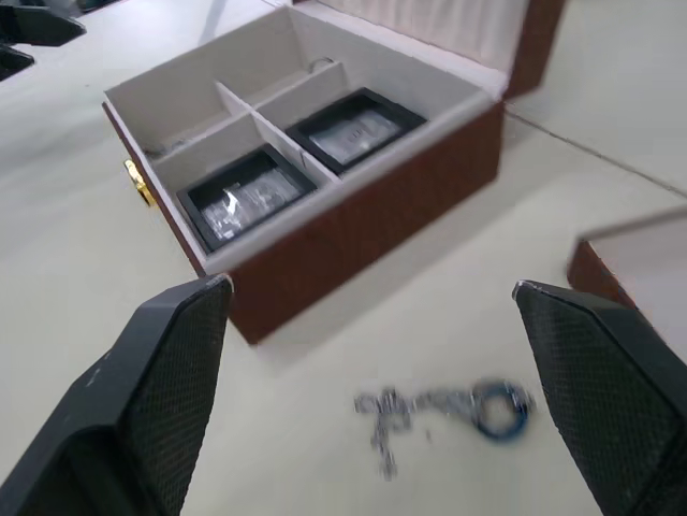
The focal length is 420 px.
<question>How far is the tray at (633,271) from me, looking through this camera? Not visible? Then just say "absent".</question>
<answer>18.1 cm.</answer>
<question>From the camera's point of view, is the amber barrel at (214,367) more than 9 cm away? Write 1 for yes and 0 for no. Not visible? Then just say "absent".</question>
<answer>absent</answer>
